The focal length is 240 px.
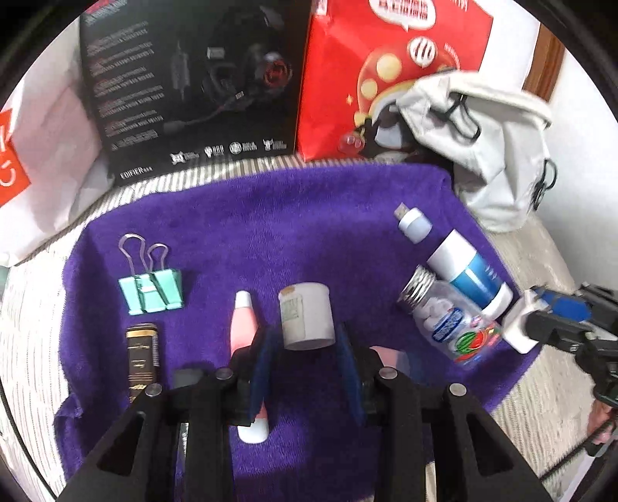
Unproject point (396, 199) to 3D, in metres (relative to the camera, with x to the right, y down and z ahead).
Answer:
(0.086, -0.065, 0.205)

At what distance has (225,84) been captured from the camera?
15.5 centimetres

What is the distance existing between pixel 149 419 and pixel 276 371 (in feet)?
0.278

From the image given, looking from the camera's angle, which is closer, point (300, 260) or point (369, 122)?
point (300, 260)

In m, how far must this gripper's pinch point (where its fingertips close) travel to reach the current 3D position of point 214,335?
0.055

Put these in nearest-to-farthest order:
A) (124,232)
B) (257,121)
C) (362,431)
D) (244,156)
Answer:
(362,431)
(124,232)
(257,121)
(244,156)

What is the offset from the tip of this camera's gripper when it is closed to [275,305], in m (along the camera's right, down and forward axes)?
(-0.019, -0.011, 0.017)

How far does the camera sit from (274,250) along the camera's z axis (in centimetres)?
16.9

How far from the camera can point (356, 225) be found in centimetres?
19.1

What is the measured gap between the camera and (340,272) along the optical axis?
16.6cm

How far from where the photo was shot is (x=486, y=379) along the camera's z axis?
0.122m

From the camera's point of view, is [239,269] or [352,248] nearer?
[239,269]

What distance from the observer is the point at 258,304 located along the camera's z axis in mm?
147

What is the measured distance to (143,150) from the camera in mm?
177

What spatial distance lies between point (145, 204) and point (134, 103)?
109mm

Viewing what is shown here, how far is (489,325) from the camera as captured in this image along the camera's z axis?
4.55 inches

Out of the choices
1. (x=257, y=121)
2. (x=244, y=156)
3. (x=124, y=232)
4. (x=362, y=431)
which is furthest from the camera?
(x=244, y=156)

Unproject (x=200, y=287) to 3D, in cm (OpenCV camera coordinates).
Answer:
(-7.0, 1.3, 14.7)

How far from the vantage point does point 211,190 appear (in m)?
0.156

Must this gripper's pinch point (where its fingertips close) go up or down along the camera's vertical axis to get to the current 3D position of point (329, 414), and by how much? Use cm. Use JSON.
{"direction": "down", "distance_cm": 4.8}

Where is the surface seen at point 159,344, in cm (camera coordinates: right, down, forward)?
(-9.1, 4.8, 12.3)

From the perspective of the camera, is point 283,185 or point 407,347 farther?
point 283,185

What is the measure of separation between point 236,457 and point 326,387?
68mm

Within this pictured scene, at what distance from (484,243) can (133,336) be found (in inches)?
10.92

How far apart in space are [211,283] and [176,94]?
0.567ft

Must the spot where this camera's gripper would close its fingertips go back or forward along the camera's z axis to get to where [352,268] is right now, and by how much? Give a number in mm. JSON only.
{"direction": "forward", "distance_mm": 38}

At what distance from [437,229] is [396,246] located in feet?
0.196
